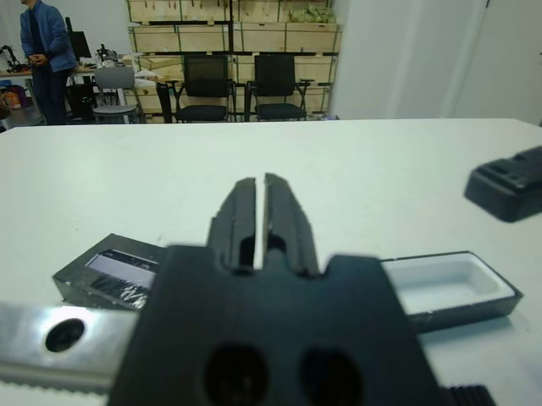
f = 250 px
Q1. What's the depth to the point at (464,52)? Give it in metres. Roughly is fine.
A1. About 2.22 metres.

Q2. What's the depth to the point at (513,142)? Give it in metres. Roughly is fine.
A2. About 0.51 metres.

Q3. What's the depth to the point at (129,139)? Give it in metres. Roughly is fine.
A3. About 0.51 metres.

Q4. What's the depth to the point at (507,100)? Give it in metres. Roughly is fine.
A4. About 1.91 metres.

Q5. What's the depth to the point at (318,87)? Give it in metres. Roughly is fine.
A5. About 2.58 metres.

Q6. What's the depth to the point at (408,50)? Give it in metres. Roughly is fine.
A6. About 2.27 metres.

